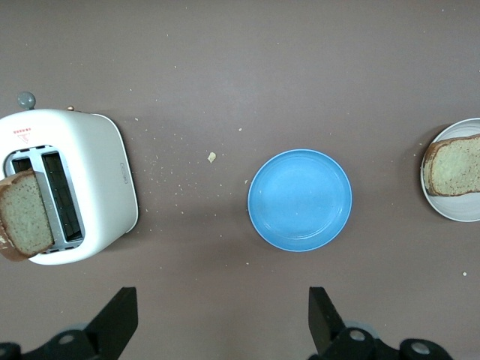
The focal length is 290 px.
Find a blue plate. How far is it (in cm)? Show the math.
Position in the image: (301, 190)
Endpoints: (247, 200), (351, 200)
Span in pixels = 351 − 247 = 104 px
Actual span ≈ 19.8 cm
Depth = focal length × actual span ÷ span in pixels = 290 × 19.8 ÷ 104 = 55.2 cm
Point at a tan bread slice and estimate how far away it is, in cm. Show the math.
Position in the image: (452, 159)
Endpoints: (451, 139), (451, 196)
Span in pixels = 196 − 139 = 57 px
Actual span ≈ 10.7 cm
Depth = focal length × actual span ÷ span in pixels = 290 × 10.7 ÷ 57 = 54.4 cm
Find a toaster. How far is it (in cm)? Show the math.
Position in the image: (73, 149)
Endpoints: (49, 109), (86, 257)
Span in pixels = √((86 − 49)² + (257 − 109)²) = 153 px
Actual span ≈ 21.2 cm
Depth = focal length × actual span ÷ span in pixels = 290 × 21.2 ÷ 153 = 40.2 cm
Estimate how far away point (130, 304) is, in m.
0.143
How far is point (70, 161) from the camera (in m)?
0.394
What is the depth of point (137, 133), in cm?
54.9
